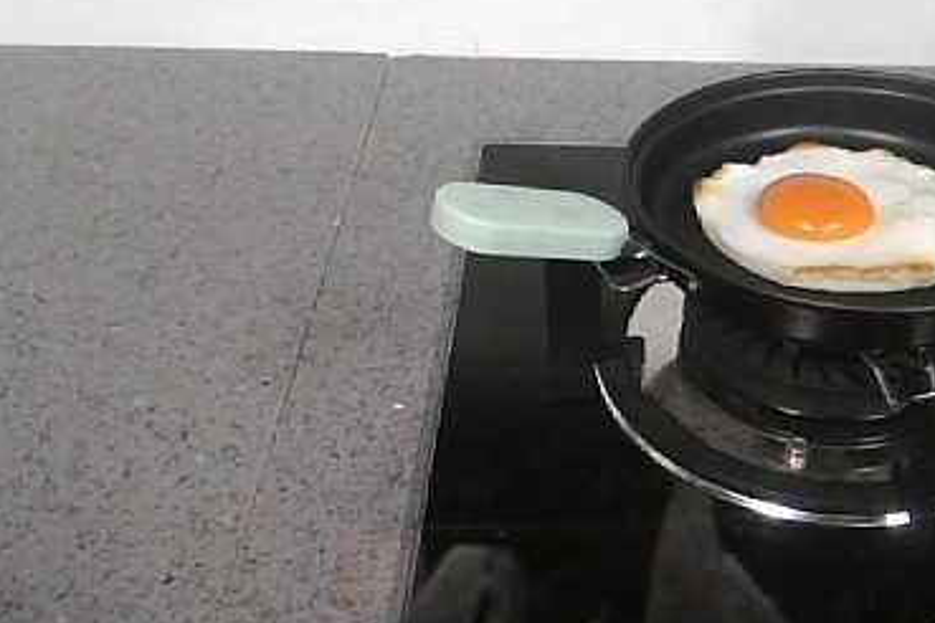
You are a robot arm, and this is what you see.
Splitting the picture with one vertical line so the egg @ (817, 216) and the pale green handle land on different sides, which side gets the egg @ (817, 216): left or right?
right

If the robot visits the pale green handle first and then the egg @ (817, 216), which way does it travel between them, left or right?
right

